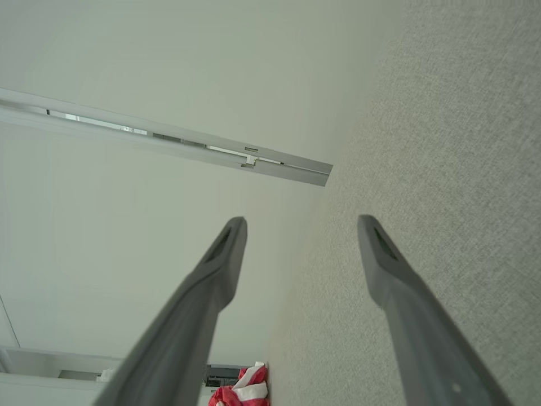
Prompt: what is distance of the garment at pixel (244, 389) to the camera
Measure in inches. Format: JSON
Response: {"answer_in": 20.3}

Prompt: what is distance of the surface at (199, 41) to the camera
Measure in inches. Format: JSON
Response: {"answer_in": 24.5}

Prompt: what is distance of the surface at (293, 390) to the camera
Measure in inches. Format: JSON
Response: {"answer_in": 15.6}

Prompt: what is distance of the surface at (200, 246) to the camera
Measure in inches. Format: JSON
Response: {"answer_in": 36.3}

